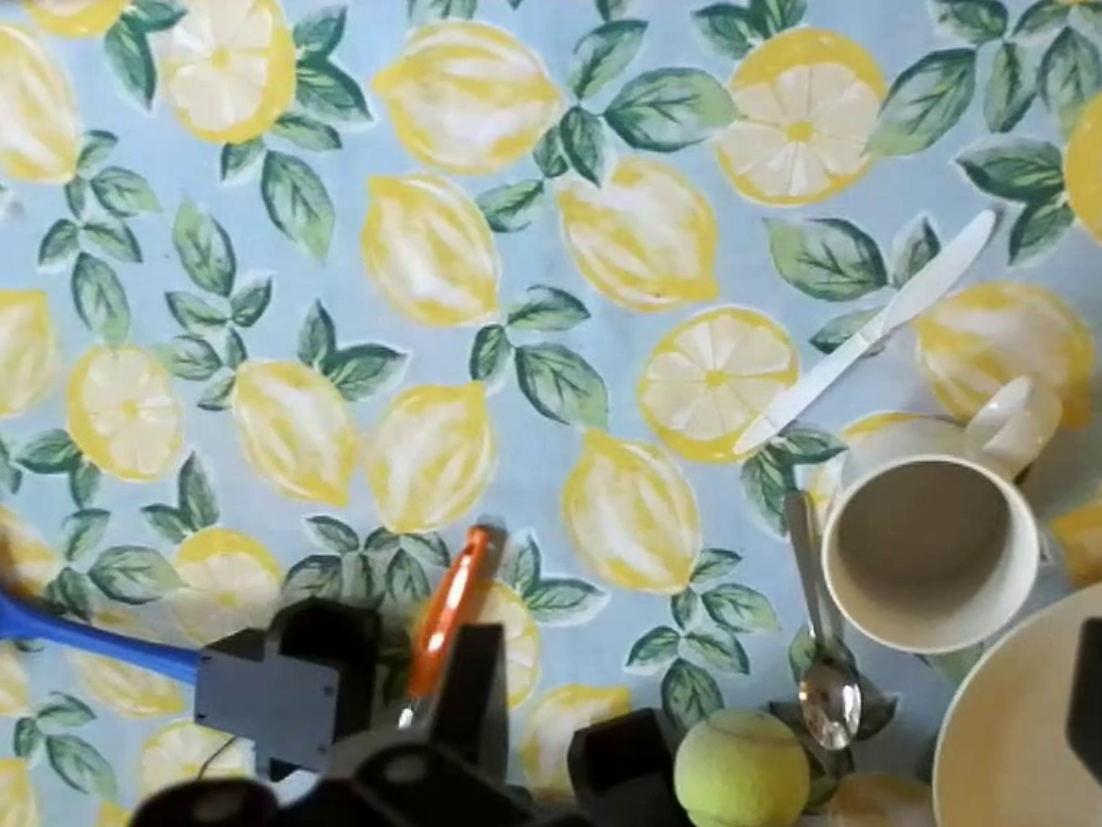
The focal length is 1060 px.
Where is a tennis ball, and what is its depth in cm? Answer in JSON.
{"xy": [740, 777], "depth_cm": 49.8}
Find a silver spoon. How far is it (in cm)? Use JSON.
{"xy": [831, 697], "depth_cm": 52.3}
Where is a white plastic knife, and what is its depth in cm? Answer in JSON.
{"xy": [869, 337], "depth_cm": 49.2}
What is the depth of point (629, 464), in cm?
53.5
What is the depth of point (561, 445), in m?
0.541
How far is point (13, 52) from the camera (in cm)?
55.3
